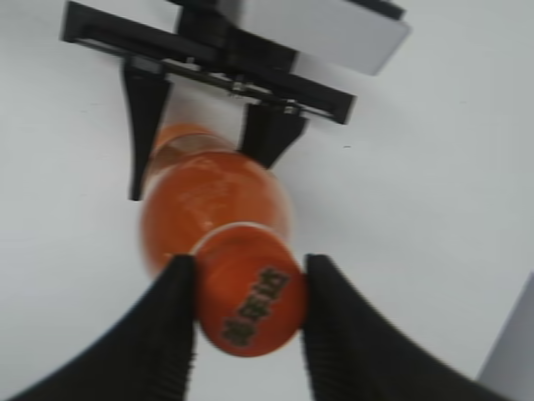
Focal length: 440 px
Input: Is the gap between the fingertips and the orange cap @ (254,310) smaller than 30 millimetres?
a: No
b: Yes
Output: b: Yes
